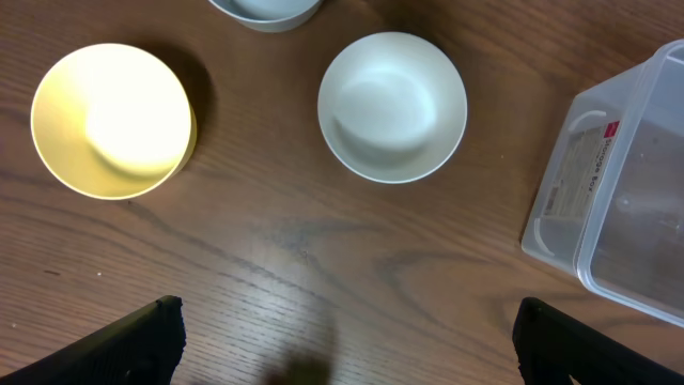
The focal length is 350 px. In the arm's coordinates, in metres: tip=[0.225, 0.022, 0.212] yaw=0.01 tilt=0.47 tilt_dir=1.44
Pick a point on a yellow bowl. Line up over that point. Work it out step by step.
Yellow bowl: pixel (112, 118)
Going straight down, the gripper lands at: (325, 232)
Offset right in the picture ≈ -0.188 m
Offset up in the picture ≈ 0.101 m
Picture right, in the arm's axes = (cos(yaw), sin(yaw)) = (cos(0.01), sin(0.01)) = (1.000, 0.010)
Picture up, in the arm's axes = (-sin(yaw), cos(yaw)) = (-0.010, 1.000)
Move = offset right × picture right + offset up × picture up = -0.188 × (1.000, 0.010) + 0.101 × (-0.010, 1.000) = (-0.189, 0.099) m
Target = tip + move = (0.225, 0.022) + (-0.189, 0.099) = (0.036, 0.121) m
Length of the move = √((-0.189)² + 0.099²) = 0.213 m
Lined up to begin with (within 0.02 m)? 0.213 ≥ 0.02, so no
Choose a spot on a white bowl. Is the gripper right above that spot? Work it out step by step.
White bowl: pixel (392, 105)
Going straight down, the gripper lands at: (325, 232)
Offset right in the picture ≈ 0.060 m
Offset up in the picture ≈ 0.117 m
Picture right, in the arm's axes = (cos(yaw), sin(yaw)) = (cos(0.01), sin(0.01)) = (1.000, 0.010)
Picture up, in the arm's axes = (-sin(yaw), cos(yaw)) = (-0.010, 1.000)
Move = offset right × picture right + offset up × picture up = 0.060 × (1.000, 0.010) + 0.117 × (-0.010, 1.000) = (0.059, 0.118) m
Target = tip + move = (0.225, 0.022) + (0.059, 0.118) = (0.284, 0.140) m
Length of the move = √(0.059² + 0.118²) = 0.132 m
Lined up (within 0.02 m)? 0.132 ≥ 0.02, so no
